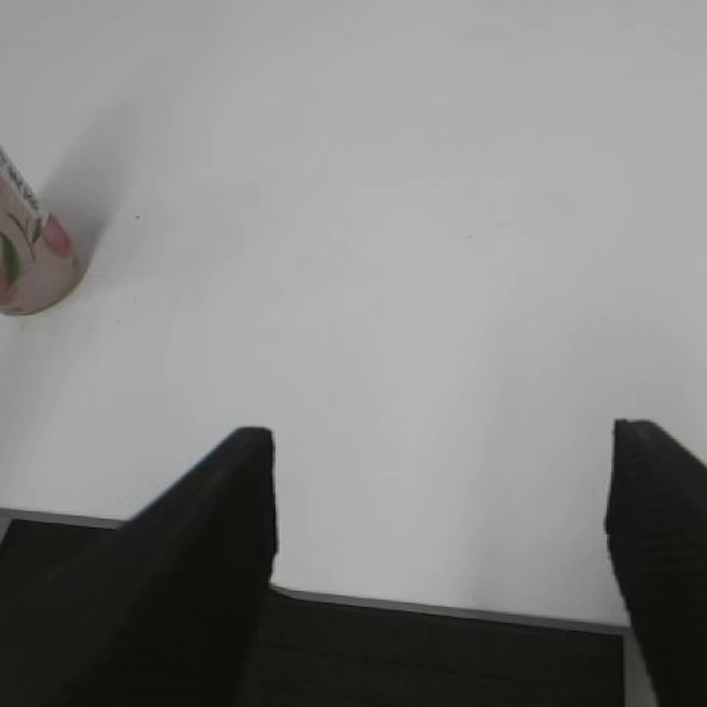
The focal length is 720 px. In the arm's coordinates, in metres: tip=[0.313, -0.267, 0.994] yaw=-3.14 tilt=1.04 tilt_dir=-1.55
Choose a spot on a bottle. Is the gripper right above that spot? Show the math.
Bottle: pixel (27, 258)
Where the gripper would land: (452, 698)
Gap right in the picture ≈ -0.233 m
Gap up in the picture ≈ 0.219 m
Picture right, in the arm's axes = (cos(yaw), sin(yaw)) = (cos(-3.14), sin(-3.14)) = (-1.000, -0.002)
Picture up, in the arm's axes = (-sin(yaw), cos(yaw)) = (0.002, -1.000)
Move = gap right × picture right + gap up × picture up = -0.233 × (-1.000, -0.002) + 0.219 × (0.002, -1.000) = (0.233, -0.219) m
New position = tip + move = (0.313, -0.267) + (0.233, -0.219) = (0.546, -0.486) m
Distance to move = √(0.233² + (-0.219)²) = 0.320 m
Lined up (within 0.02 m)? 0.320 ≥ 0.02, so no
